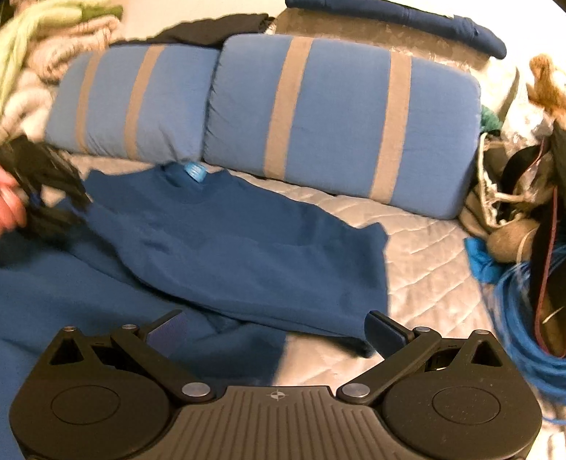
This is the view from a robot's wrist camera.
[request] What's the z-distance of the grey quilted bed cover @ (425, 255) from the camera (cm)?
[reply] 39.5 centimeters.
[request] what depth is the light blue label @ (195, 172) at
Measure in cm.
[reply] 51.0 centimeters.
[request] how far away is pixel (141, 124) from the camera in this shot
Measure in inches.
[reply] 22.3 inches.
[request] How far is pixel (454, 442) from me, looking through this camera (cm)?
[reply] 3.2 centimeters.
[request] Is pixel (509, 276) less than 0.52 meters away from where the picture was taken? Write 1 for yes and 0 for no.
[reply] 1
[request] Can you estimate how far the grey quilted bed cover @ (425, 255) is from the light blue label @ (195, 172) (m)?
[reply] 0.444 meters.
